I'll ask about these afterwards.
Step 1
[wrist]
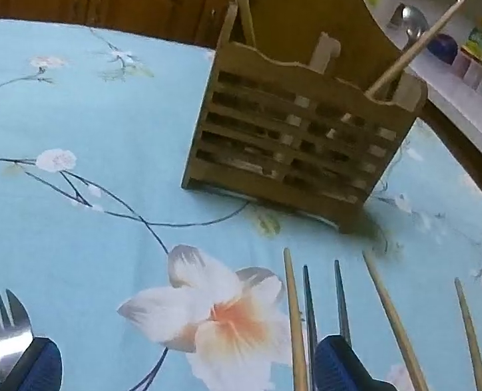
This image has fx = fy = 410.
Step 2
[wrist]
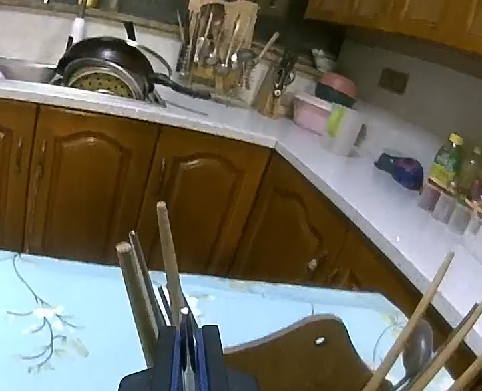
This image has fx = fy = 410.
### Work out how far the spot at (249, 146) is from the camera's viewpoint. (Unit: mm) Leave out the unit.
1193

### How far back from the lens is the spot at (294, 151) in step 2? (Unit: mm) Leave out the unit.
1190

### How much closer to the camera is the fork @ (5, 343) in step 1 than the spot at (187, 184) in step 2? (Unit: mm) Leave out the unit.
1005

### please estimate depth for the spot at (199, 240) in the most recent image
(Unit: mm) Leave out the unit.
1250

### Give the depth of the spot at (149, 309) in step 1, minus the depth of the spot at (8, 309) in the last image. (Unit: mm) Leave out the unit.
-146

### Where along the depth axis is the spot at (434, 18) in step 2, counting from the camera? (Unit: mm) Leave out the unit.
1072

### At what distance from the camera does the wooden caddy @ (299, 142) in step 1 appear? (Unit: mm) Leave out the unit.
289

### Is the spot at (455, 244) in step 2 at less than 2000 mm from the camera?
yes

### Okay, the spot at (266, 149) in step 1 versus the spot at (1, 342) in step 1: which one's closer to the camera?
spot at (1, 342) in step 1

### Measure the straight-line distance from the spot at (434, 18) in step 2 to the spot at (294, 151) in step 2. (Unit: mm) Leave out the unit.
617

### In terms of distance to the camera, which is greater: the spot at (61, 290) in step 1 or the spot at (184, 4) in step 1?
spot at (184, 4) in step 1

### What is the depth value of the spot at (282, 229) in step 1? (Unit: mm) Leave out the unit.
311

